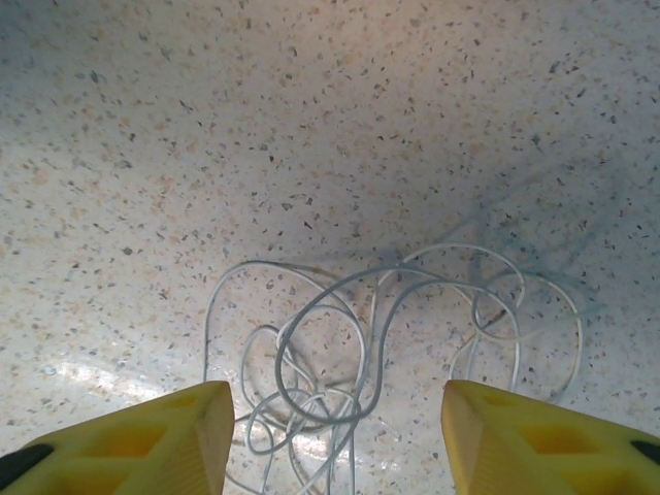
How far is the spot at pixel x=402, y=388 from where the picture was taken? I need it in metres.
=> 0.176 m
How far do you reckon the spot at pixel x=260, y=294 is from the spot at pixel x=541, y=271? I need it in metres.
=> 0.122 m
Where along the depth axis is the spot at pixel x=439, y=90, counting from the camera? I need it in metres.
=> 0.171 m
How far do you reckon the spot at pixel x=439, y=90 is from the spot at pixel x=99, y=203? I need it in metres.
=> 0.152 m
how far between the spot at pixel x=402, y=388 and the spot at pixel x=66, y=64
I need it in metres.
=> 0.199 m
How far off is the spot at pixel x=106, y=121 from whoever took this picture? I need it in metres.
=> 0.169 m
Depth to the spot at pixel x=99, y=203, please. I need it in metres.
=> 0.170 m
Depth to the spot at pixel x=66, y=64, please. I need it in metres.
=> 0.168 m
